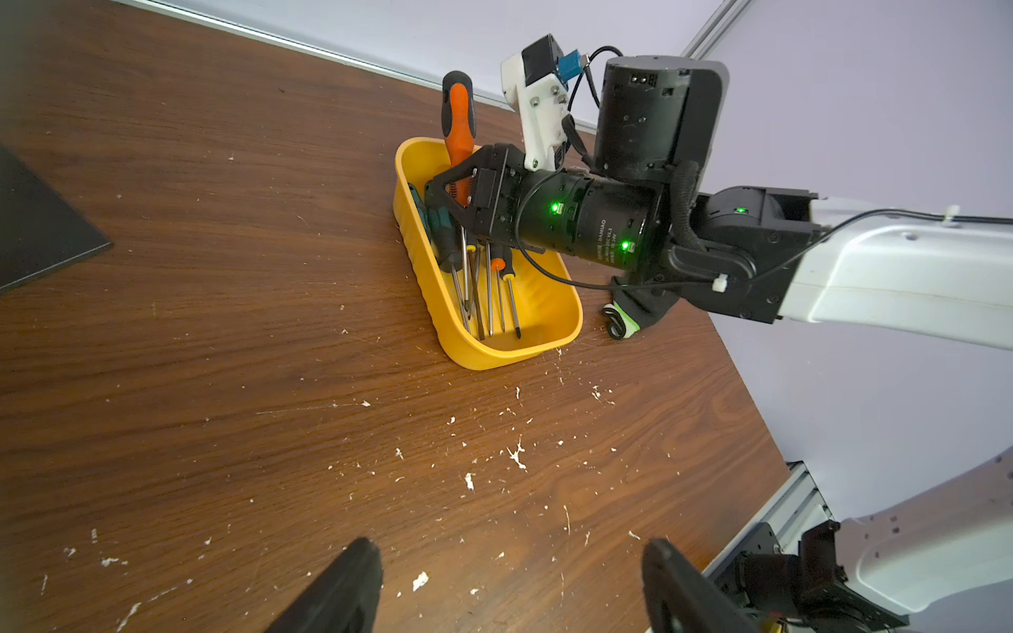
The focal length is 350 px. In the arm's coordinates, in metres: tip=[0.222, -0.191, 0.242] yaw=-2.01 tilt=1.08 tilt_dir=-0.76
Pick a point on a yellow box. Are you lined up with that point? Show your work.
Yellow box: pixel (550, 315)
Where the gripper would land if lowered straight down: (355, 555)
Offset right in the image ≈ 0.173 m
Offset up in the image ≈ 0.238 m
Image right, in the arm's axes = (cos(yaw), sin(yaw)) = (cos(-2.01), sin(-2.01)) = (-0.425, -0.905)
Image up, in the arm's axes = (-sin(yaw), cos(yaw)) = (0.905, -0.425)
Move = offset right · image right + offset up · image up = 0.173 · (-0.425, -0.905) + 0.238 · (0.905, -0.425) = (0.142, -0.258) m
Target = tip + move = (0.222, -0.191) + (0.142, -0.258) = (0.364, -0.449) m
Length of the move = √(0.142² + (-0.258)²) = 0.294 m
Lined up (within 0.02 m)? 0.294 ≥ 0.02, so no
